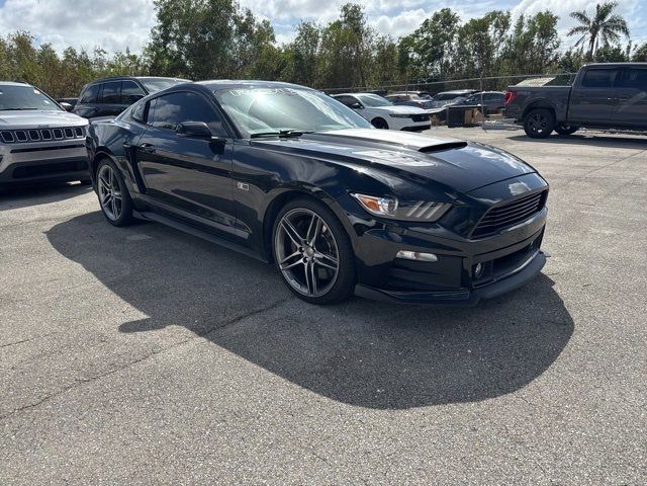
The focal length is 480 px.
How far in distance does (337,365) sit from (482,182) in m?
1.46

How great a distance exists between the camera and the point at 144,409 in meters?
2.38

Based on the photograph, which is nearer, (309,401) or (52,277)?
(309,401)

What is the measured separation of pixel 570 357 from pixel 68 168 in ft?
23.8

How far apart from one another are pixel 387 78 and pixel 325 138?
1632 inches

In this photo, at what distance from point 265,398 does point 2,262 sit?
136 inches

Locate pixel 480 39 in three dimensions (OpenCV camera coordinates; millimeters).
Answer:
(14795, -19076, 45594)

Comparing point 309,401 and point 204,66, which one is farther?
point 204,66

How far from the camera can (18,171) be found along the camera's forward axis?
691cm

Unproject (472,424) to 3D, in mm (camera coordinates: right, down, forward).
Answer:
(683, 831, 2219)

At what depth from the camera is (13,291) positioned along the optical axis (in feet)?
12.6

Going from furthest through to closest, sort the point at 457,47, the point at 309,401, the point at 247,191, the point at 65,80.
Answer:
the point at 457,47 → the point at 65,80 → the point at 247,191 → the point at 309,401

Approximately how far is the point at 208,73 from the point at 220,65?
3.51ft

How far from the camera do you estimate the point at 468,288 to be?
2938mm

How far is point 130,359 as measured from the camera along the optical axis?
9.22 feet

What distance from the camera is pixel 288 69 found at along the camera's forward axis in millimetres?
40250

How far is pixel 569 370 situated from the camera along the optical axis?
2.61 metres

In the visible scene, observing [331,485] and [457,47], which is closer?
[331,485]

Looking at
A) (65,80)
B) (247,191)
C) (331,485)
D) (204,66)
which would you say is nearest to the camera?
(331,485)

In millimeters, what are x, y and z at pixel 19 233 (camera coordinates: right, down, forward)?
(-3439, -109, 5484)

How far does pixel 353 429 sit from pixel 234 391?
0.68 m

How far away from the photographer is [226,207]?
393cm

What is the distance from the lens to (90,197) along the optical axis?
720cm
